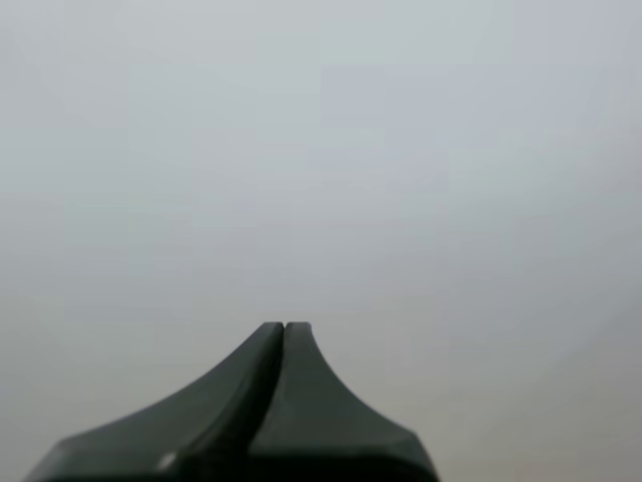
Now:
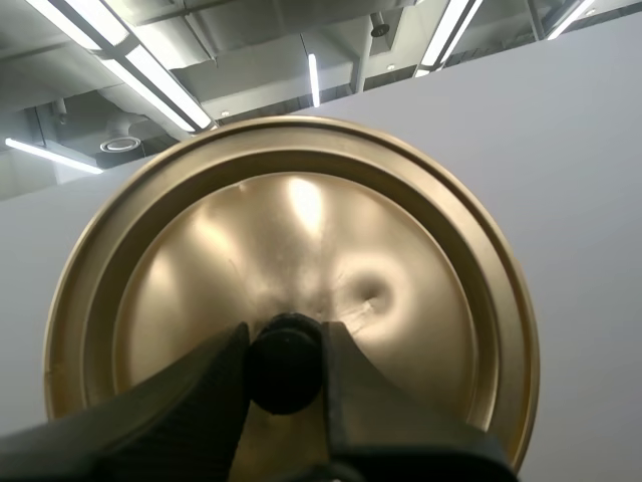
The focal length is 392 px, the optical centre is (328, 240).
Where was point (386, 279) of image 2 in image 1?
out of view
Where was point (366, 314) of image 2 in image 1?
out of view
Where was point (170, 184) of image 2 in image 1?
out of view
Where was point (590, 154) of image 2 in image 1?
[604, 19]
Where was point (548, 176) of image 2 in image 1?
[560, 32]
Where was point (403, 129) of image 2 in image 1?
out of view
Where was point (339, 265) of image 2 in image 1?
out of view
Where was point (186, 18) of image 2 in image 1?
out of view
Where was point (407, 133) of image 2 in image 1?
out of view
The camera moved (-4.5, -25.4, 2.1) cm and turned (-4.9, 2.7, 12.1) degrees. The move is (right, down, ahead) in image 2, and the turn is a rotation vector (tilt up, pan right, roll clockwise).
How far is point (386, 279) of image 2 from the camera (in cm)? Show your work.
In image 1: out of view, so can't triangulate
Depth ≈ 14.3 cm
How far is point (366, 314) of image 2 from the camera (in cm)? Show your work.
In image 1: out of view, so can't triangulate
Depth ≈ 14.2 cm
